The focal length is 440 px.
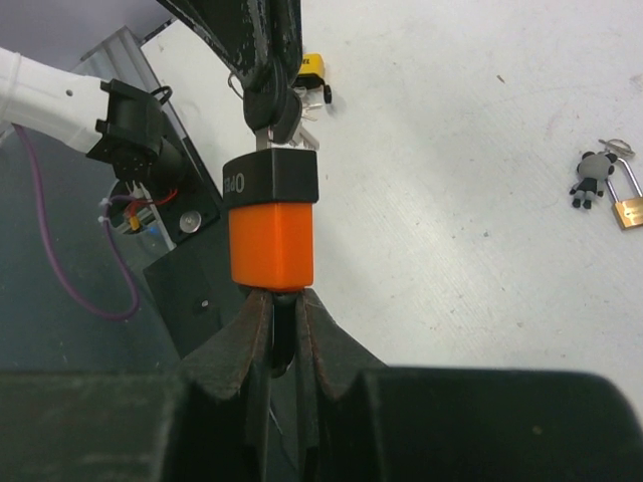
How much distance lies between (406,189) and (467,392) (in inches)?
18.53

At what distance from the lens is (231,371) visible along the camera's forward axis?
0.07 metres

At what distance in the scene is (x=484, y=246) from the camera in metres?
0.46

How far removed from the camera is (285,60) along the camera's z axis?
0.14 metres

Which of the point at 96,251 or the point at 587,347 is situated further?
the point at 96,251

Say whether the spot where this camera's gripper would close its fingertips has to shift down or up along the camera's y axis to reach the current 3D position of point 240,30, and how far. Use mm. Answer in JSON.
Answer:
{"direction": "up", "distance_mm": 84}

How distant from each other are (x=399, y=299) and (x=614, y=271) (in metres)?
0.20

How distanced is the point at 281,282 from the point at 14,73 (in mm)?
392

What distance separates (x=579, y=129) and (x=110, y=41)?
0.67m

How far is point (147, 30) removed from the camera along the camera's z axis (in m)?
0.69

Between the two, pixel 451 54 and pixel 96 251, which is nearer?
pixel 451 54

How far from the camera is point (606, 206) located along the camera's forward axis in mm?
440

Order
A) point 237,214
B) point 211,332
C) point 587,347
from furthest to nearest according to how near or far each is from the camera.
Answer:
1. point 211,332
2. point 587,347
3. point 237,214

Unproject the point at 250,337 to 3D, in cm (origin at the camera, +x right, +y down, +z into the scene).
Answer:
(-1.6, 2.1, 9.5)

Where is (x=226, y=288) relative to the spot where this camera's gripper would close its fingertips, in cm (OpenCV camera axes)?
(-9.8, 3.8, 35.6)

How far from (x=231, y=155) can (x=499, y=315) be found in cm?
36.6

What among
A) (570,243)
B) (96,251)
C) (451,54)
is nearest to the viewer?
(570,243)

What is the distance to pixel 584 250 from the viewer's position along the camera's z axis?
0.43m

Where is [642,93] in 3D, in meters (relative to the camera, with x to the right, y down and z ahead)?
(0.326, -0.150, 0.462)

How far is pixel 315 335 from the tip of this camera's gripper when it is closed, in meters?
0.05

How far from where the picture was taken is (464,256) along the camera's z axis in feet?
1.50

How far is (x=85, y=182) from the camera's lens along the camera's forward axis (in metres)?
0.60

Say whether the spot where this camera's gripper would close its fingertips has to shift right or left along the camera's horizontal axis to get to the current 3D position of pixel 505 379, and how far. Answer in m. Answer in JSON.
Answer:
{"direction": "right", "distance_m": 0.027}

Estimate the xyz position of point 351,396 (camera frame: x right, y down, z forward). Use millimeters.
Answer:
(3, 15, 41)

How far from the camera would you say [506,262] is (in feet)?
1.46

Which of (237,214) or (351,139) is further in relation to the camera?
(351,139)

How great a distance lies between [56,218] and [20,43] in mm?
264
